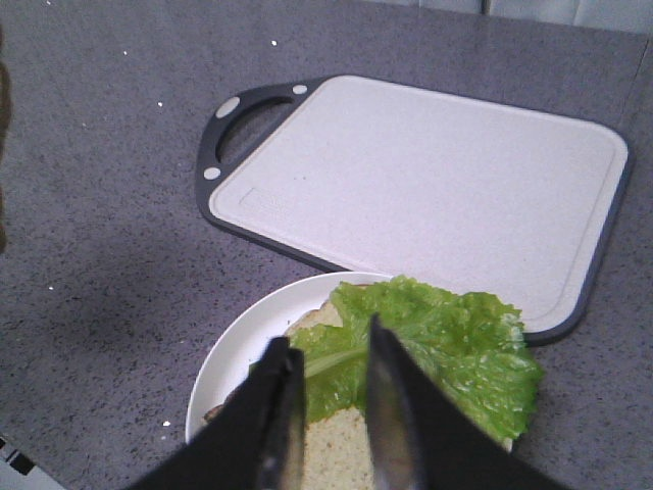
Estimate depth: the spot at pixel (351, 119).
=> 50.2 centimeters.
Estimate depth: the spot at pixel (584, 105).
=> 48.0 centimeters.
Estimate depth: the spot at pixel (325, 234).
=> 39.9 centimeters.
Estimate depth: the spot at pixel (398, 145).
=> 46.5 centimeters.
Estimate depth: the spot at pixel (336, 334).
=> 29.3 centimeters.
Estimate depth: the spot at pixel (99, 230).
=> 44.4 centimeters.
